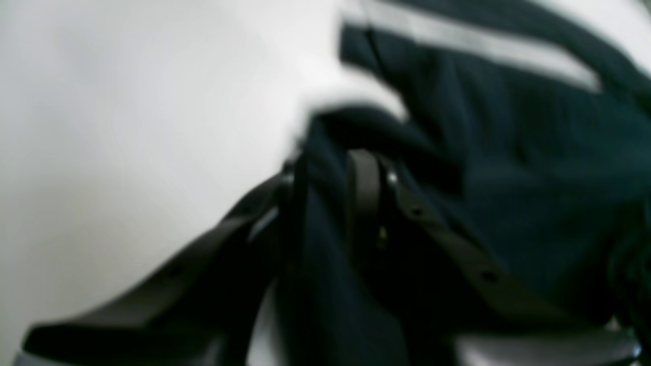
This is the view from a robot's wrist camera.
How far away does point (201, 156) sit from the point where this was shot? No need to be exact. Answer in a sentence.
Point (201, 156) sits about 14 centimeters away.
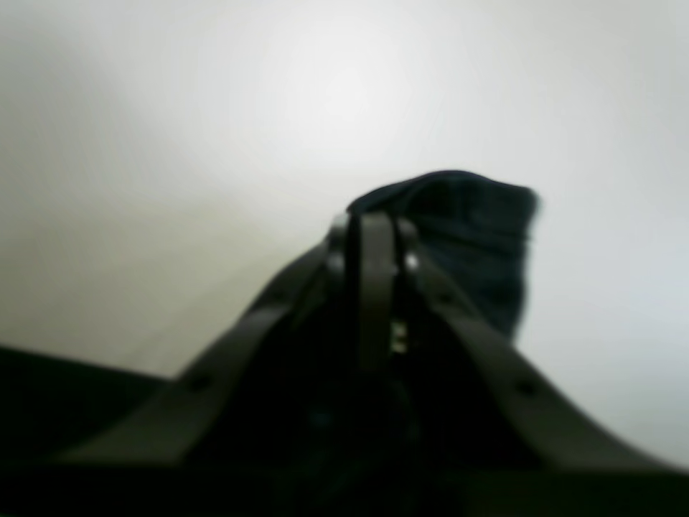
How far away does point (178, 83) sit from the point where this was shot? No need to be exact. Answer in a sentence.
Point (178, 83) sits about 14 centimeters away.
